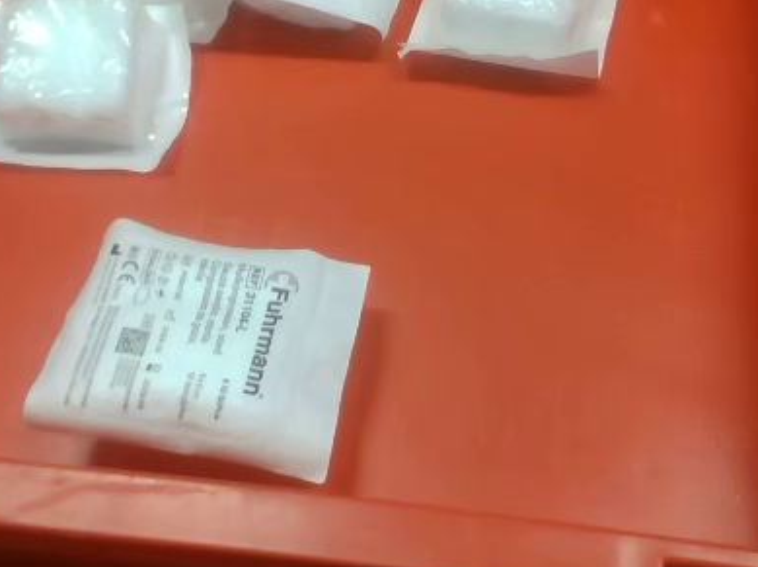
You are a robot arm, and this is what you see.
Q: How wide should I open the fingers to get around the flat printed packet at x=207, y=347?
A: 0.084 m
